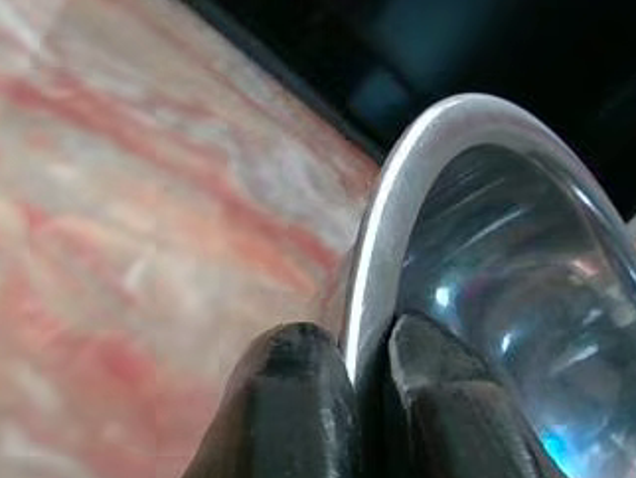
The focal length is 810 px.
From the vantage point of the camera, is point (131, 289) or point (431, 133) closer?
point (431, 133)

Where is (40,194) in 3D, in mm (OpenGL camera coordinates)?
(-124, 20, -356)

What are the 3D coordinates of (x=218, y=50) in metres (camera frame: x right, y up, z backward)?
(-0.100, 0.186, -0.810)

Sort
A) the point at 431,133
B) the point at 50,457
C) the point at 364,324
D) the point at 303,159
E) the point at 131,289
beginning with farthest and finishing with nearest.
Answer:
the point at 303,159
the point at 131,289
the point at 50,457
the point at 431,133
the point at 364,324

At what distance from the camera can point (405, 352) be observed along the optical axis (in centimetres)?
8.8

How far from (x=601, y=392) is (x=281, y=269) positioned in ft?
0.99

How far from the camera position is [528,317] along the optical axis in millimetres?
192

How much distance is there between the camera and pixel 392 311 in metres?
0.10

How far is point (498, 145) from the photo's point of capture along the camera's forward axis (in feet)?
0.52

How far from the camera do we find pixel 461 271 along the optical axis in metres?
0.17

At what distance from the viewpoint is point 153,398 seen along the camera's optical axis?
30.0cm

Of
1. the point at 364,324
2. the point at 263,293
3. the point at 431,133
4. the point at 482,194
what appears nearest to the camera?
the point at 364,324

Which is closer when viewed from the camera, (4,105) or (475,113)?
(475,113)

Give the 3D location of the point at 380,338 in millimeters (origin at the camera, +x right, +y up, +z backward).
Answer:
(7, -12, -94)

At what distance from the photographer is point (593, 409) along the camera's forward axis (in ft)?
0.66

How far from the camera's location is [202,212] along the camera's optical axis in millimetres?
470

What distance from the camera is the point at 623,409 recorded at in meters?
0.20

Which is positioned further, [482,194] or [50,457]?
[50,457]

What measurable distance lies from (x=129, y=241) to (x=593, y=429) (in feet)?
0.80

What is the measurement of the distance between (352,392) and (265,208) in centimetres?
47.0

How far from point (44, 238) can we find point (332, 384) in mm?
280

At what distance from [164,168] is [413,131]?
37.0cm
